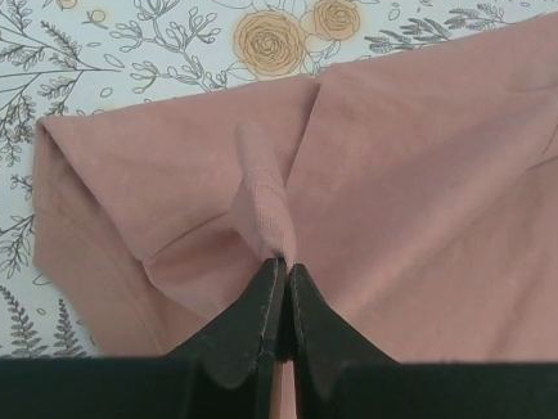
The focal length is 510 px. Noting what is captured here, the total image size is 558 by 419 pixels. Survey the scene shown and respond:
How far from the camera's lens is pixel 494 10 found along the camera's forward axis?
0.959ft

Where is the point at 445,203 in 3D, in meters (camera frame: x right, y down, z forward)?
(0.077, -0.003, 0.232)

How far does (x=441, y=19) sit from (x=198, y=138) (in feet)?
0.51

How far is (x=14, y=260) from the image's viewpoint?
0.24 meters

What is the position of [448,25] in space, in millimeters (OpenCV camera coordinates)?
(97, -106, 287)

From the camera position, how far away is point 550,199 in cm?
27.8

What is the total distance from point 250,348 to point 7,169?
208mm

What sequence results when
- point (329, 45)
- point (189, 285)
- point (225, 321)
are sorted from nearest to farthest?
point (225, 321)
point (189, 285)
point (329, 45)

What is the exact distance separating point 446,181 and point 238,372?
19.2 cm

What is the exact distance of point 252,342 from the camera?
0.283 ft

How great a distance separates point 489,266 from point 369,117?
10.1 centimetres

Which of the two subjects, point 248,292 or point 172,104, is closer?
point 248,292

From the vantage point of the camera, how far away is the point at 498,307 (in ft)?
0.86

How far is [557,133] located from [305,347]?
240mm

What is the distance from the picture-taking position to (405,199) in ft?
0.79

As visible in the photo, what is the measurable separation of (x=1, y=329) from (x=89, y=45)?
14.4 centimetres

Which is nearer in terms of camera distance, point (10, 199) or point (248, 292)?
point (248, 292)

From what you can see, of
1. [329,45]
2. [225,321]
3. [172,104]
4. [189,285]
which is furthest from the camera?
[329,45]

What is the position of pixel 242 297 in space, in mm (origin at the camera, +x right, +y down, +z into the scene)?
(-8, 19, 111)

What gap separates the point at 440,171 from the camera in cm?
24.6

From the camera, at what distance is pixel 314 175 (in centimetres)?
25.3

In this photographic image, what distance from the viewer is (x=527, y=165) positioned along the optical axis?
0.26 metres

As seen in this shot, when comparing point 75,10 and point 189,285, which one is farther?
point 75,10
